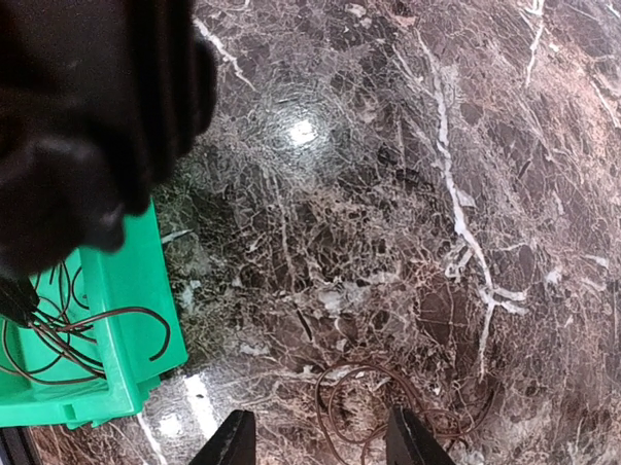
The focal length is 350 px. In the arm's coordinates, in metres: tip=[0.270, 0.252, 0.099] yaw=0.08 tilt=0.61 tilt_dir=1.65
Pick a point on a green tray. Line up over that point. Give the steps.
Green tray: pixel (127, 278)
Where the gripper would land: (322, 372)
Offset right in the image ≈ -0.083 m
Offset up in the image ≈ 0.046 m
Image right, in the arm's axes = (cos(yaw), sin(yaw)) = (cos(0.08), sin(0.08)) = (0.997, 0.080)
Image up, in the arm's axes = (-sin(yaw), cos(yaw)) = (-0.080, 0.997)
Move = offset right × image right + offset up × image up = -0.083 × (0.997, 0.080) + 0.046 × (-0.080, 0.997) = (-0.086, 0.039) m
New position = tip + move = (0.270, 0.252) + (-0.086, 0.039) = (0.184, 0.291) m
Distance to move = √((-0.086)² + 0.039²) = 0.094 m
Lined up before the move (within 0.02 m)? 0.094 ≥ 0.02, so no
